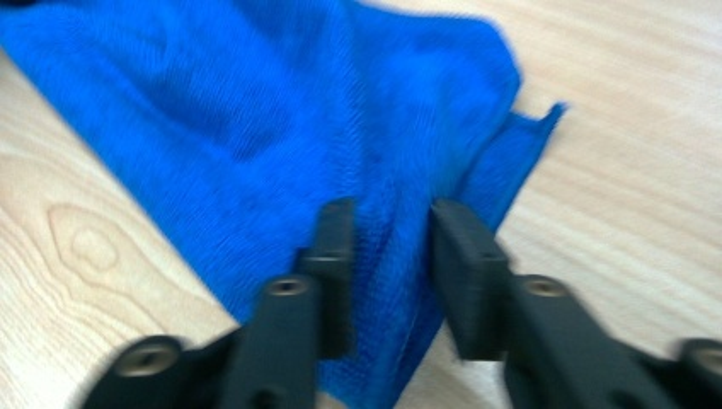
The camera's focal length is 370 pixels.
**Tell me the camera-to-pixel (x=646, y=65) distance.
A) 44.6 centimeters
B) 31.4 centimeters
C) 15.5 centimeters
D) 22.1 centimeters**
C

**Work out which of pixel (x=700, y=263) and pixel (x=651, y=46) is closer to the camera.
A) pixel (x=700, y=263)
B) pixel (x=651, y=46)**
A

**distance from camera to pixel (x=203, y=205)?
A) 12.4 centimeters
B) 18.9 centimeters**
A

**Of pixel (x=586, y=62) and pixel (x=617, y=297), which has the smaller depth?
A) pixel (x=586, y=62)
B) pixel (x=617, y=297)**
B

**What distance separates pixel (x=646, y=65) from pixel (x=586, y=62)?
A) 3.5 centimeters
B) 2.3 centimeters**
B

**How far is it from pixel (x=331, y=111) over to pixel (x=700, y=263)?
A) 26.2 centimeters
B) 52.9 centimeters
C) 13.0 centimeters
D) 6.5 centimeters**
C

